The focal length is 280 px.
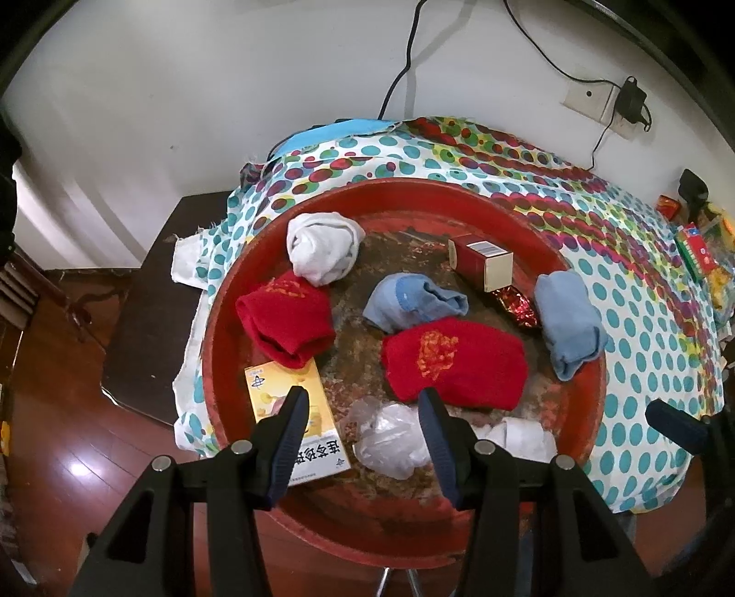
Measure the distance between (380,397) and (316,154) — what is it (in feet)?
0.973

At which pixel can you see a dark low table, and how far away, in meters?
(152, 299), 0.414 meters

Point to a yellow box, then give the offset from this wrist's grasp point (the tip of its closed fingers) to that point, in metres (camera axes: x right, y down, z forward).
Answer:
(276, 391), offset (-0.056, 0.014, 0.043)

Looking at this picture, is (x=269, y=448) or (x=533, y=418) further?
(x=533, y=418)

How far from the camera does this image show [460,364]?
0.168 metres

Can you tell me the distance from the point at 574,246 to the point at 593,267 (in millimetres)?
36

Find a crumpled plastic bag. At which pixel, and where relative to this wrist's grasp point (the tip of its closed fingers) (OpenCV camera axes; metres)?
(391, 436), offset (0.017, 0.037, 0.026)

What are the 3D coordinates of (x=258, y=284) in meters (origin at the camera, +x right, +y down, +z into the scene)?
(-0.090, -0.028, 0.231)

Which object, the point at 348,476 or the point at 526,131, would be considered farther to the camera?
the point at 526,131

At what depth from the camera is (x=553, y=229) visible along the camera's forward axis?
0.281 meters

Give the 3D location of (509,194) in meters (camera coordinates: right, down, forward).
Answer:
(0.189, -0.159, 0.305)

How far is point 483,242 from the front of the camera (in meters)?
0.220

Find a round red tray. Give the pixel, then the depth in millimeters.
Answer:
(584, 395), 175 millimeters

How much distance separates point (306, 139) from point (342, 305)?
257mm

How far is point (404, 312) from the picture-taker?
0.593ft

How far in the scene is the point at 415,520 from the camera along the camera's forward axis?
158 mm

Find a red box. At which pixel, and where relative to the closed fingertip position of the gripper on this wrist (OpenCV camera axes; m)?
(480,262), offset (0.089, -0.076, 0.067)

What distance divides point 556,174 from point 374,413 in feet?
1.511

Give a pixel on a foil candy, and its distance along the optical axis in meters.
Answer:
(515, 306), 0.209 meters

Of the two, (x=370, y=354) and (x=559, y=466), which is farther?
(x=370, y=354)

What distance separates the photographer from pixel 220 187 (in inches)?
20.90

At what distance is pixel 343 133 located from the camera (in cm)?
31.9

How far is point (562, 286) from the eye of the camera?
183mm
